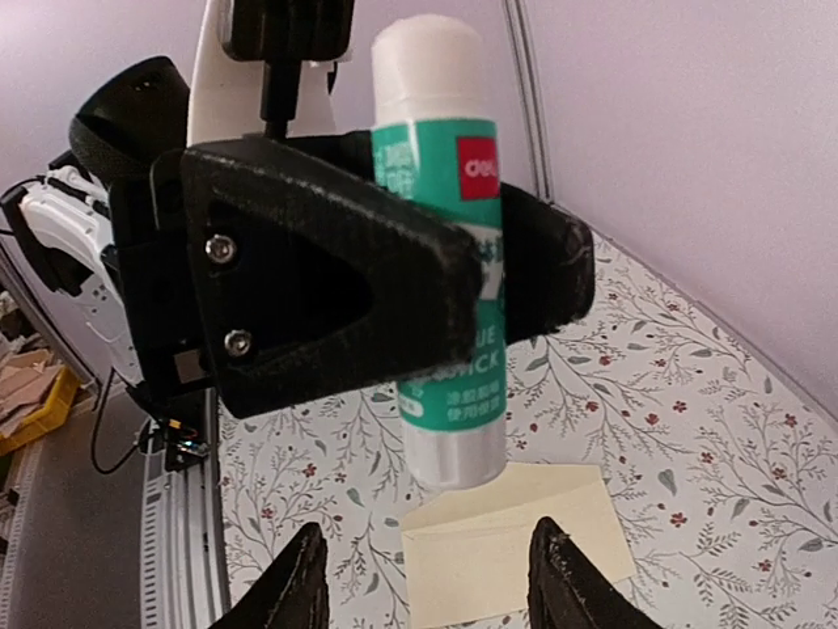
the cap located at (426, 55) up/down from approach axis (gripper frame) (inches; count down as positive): -3.8
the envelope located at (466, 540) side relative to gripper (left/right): right
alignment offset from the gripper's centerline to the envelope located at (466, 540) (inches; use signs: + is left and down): -1.8, 11.6
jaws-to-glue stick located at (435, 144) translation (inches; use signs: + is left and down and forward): 0.0, -3.3, 0.0
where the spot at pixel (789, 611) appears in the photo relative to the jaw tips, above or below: below
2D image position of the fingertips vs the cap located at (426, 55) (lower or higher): lower
